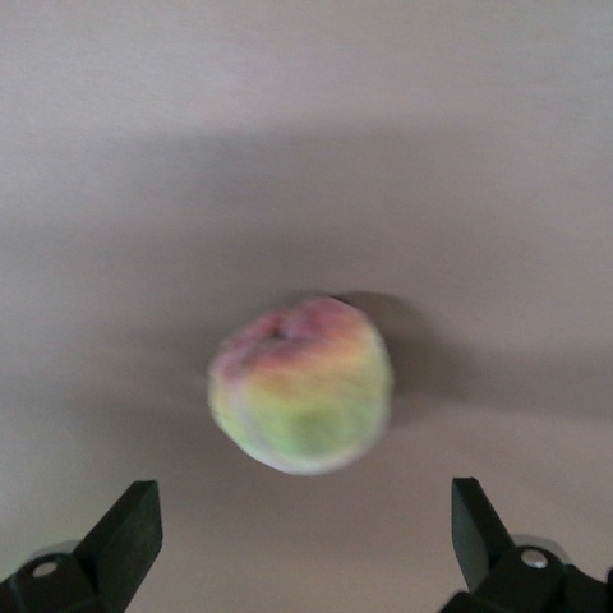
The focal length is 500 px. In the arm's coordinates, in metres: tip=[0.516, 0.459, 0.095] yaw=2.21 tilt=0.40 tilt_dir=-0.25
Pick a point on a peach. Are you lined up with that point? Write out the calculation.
Peach: at (300, 383)
Where the gripper would land: (334, 436)
Gap right in the picture ≈ -0.013 m
Gap up in the picture ≈ 0.021 m
Picture right, in the arm's axes = (cos(yaw), sin(yaw)) = (cos(2.21), sin(2.21)) = (-0.597, 0.803)
Picture up, in the arm's axes = (-sin(yaw), cos(yaw)) = (-0.803, -0.597)
Move = gap right × picture right + gap up × picture up = -0.013 × (-0.597, 0.803) + 0.021 × (-0.803, -0.597) = (-0.009, -0.023) m
Goal = tip + move = (0.516, 0.459) + (-0.009, -0.023) = (0.507, 0.436) m
Distance to move = √((-0.009)² + (-0.023)²) = 0.025 m
Lined up (within 0.02 m)? 0.025 ≥ 0.02, so no
